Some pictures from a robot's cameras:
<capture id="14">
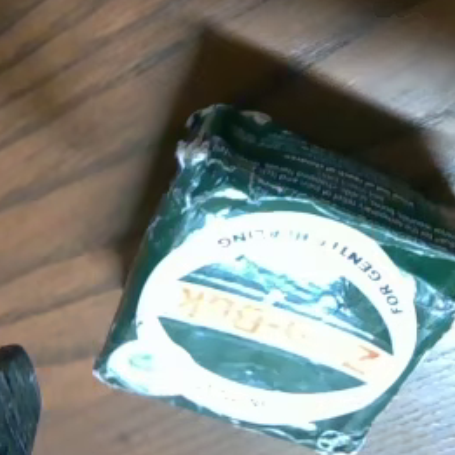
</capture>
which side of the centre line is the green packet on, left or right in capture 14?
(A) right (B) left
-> (A)
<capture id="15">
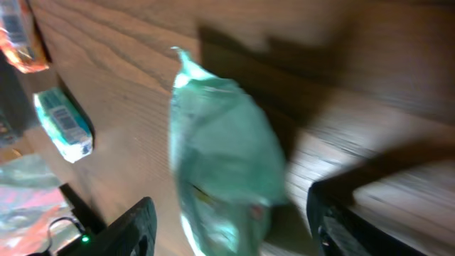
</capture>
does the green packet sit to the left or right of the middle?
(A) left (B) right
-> (A)
